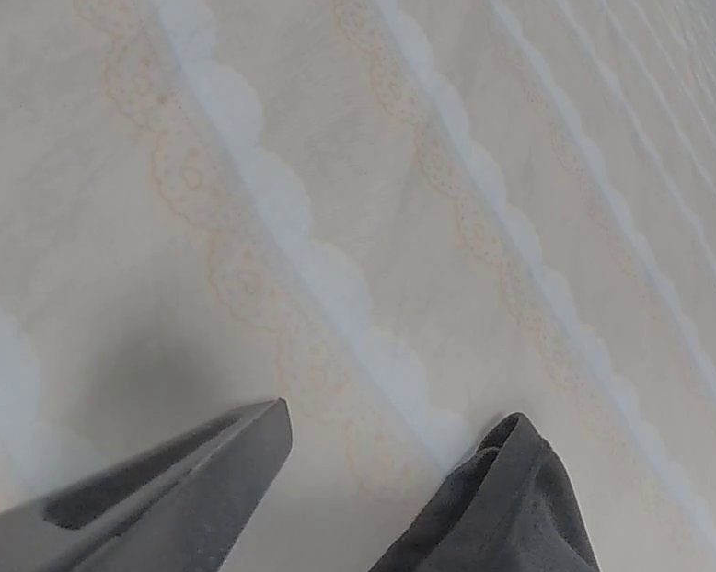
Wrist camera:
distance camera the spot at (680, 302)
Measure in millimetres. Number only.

231

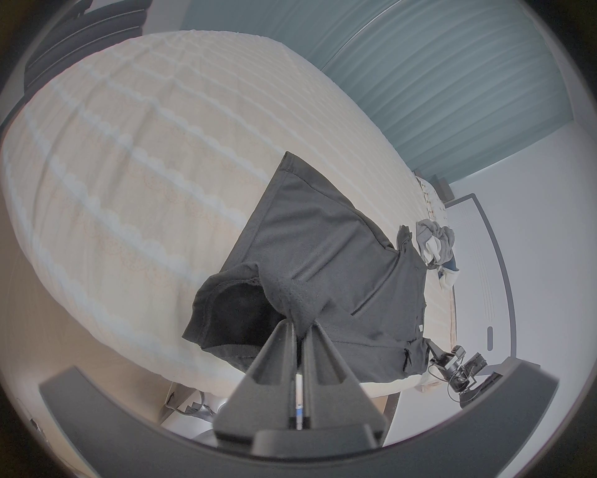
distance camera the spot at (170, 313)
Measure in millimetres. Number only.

112

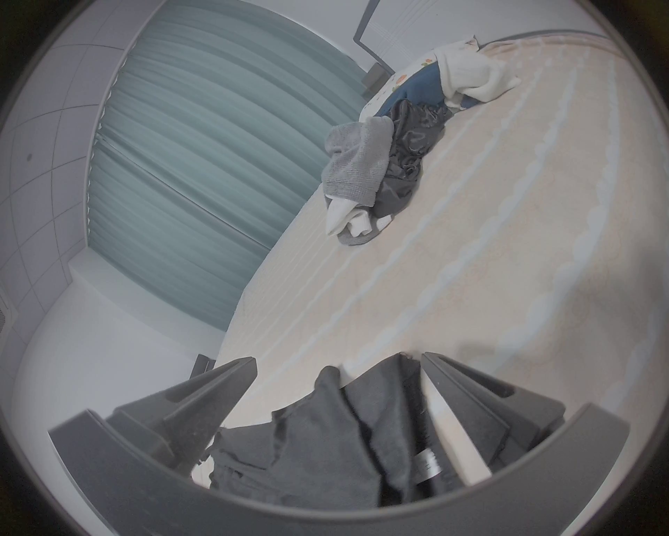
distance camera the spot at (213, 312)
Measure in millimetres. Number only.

2048

